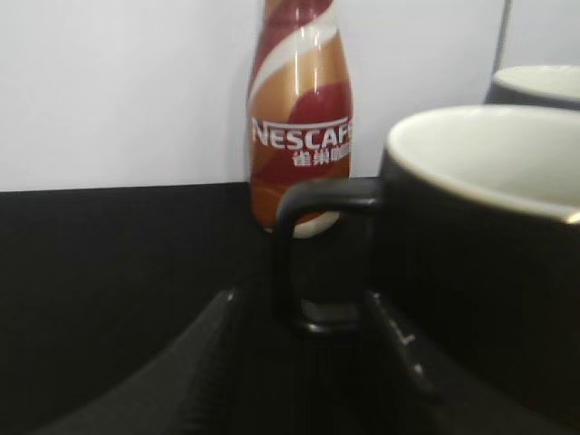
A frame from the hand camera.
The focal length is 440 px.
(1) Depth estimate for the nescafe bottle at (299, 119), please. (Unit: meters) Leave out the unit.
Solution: 0.214
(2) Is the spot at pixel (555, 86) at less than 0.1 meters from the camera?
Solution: No.
